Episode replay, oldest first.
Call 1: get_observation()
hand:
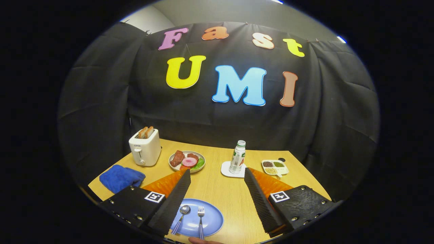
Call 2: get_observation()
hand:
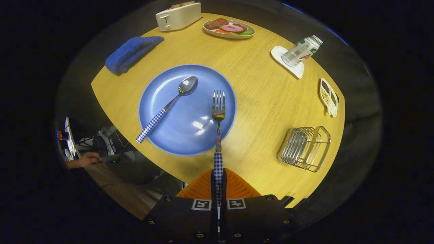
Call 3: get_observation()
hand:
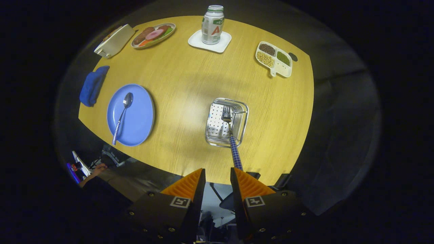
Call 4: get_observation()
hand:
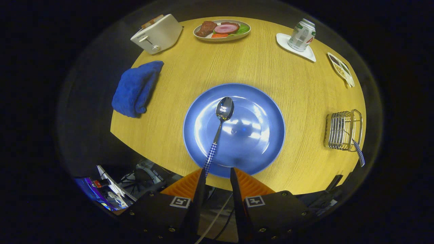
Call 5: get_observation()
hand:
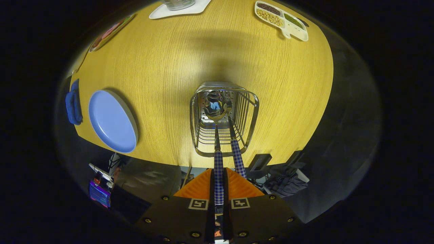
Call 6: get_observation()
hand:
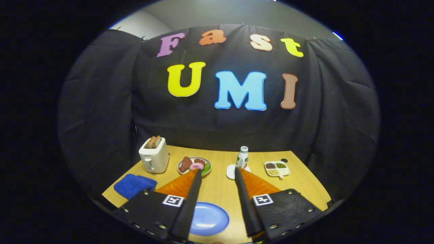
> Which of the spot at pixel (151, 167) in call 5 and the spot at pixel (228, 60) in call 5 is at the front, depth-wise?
The spot at pixel (228, 60) in call 5.
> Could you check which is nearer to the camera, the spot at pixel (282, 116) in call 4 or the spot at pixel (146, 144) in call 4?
The spot at pixel (282, 116) in call 4.
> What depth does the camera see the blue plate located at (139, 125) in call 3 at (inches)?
10.9 inches.
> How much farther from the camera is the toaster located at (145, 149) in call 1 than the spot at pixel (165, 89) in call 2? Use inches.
8.4 inches.
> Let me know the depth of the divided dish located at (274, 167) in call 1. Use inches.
21.5 inches.
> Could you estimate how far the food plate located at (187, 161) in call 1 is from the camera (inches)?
21.8 inches.
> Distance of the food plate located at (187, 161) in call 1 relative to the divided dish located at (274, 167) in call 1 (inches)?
19.5 inches.
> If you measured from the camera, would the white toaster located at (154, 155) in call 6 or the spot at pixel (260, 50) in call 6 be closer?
The white toaster located at (154, 155) in call 6.
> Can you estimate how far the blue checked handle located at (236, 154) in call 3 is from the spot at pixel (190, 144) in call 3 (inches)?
6.7 inches.
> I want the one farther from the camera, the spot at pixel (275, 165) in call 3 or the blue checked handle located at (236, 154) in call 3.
The spot at pixel (275, 165) in call 3.
